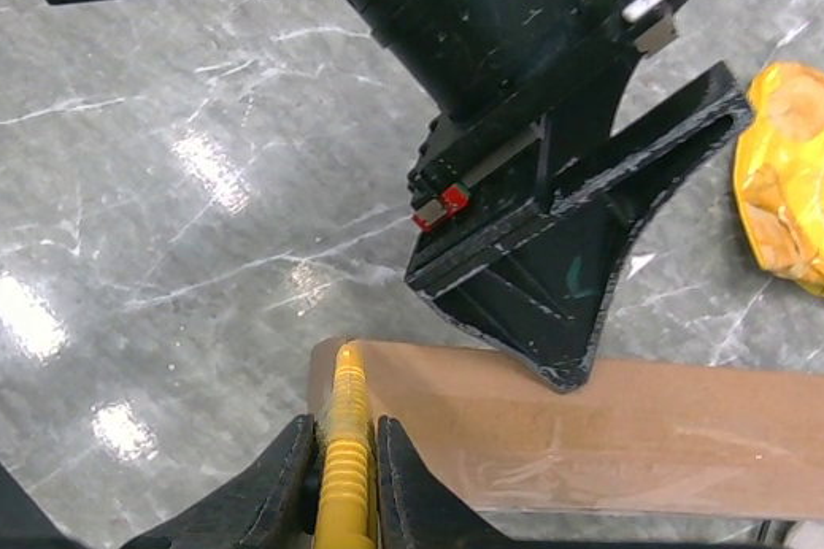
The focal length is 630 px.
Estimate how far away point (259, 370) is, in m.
0.408
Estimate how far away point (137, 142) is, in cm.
39.9
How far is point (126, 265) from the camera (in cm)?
39.7
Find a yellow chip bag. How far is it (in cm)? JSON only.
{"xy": [797, 172], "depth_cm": 43.9}
